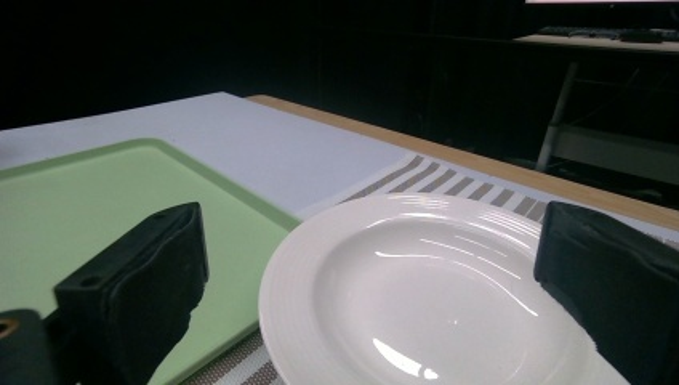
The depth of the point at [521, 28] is 1.514 m.
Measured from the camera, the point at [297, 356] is 0.164 m away.
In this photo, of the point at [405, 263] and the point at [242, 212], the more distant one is the point at [242, 212].
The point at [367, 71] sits 1.675 m from the camera.
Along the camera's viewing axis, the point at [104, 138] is 0.519 m out.
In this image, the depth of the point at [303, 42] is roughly 1.354 m.
